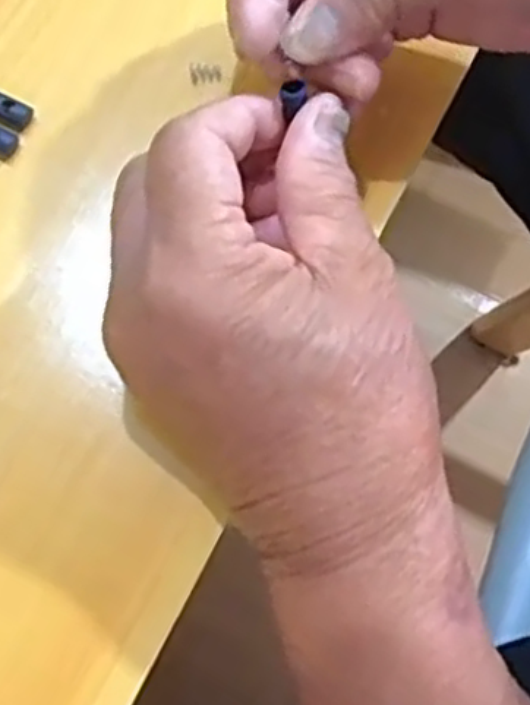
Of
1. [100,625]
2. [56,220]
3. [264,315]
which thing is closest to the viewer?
[264,315]

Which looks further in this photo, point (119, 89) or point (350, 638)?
point (119, 89)

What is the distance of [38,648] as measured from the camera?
0.269 metres

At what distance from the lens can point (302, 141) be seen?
25.4 centimetres

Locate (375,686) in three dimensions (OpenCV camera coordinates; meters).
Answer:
(0.026, 0.077, 0.226)

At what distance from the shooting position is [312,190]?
247 mm

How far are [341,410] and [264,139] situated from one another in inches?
3.37

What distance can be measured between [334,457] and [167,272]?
59mm

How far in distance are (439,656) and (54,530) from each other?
11.7 centimetres

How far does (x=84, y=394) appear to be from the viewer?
290 millimetres

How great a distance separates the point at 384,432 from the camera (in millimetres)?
227

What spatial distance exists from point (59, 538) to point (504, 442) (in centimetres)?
60.1

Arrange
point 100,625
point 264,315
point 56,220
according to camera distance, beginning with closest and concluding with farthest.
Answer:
point 264,315 < point 100,625 < point 56,220

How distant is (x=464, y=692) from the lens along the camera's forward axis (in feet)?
0.741

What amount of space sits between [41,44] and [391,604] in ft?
0.707

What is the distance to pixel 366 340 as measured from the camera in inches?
8.98

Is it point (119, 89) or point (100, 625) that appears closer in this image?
point (100, 625)

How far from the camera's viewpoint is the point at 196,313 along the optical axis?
0.720 ft

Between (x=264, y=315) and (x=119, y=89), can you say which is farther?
(x=119, y=89)

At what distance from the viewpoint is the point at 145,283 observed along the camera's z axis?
0.733 ft

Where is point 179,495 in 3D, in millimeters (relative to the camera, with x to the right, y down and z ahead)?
(-26, 43, 287)

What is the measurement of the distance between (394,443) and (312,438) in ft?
0.067

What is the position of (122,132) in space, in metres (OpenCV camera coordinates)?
(-0.049, -0.075, 0.307)
